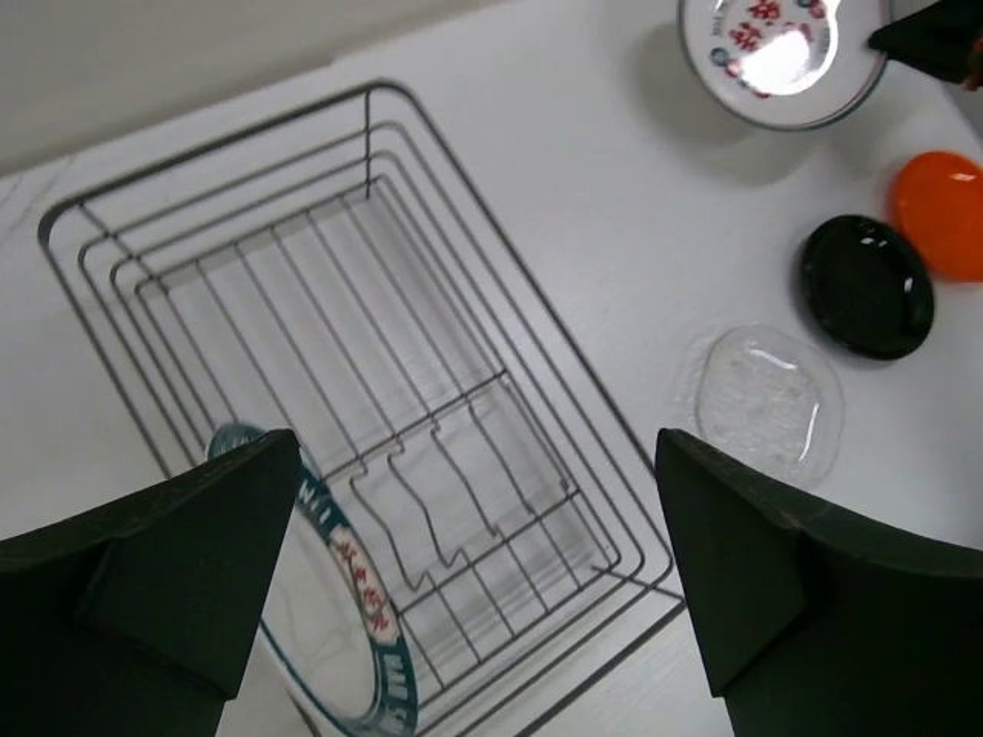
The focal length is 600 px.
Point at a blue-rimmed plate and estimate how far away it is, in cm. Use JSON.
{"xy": [790, 65], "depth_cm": 55.1}
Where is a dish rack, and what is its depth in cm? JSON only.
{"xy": [309, 272], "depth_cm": 48.2}
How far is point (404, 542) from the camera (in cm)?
44.9
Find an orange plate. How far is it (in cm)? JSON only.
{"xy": [937, 192], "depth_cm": 63.4}
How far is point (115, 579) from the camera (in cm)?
8.0
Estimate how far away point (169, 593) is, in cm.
9.3
